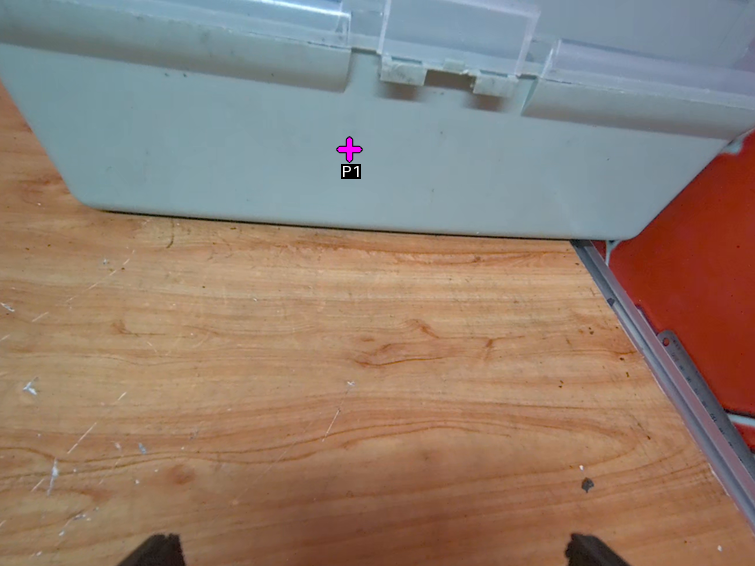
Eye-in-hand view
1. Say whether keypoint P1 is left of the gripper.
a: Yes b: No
a
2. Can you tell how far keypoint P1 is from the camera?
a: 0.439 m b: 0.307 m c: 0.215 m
c
